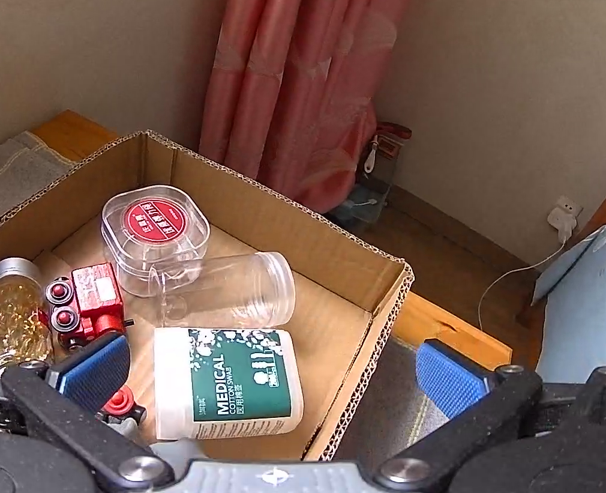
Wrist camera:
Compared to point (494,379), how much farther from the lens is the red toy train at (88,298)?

16.7 cm

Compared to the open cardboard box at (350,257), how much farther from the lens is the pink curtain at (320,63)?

37.6 cm

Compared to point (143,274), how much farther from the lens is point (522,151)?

87.0 cm

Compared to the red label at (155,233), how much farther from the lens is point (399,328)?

7.6 cm

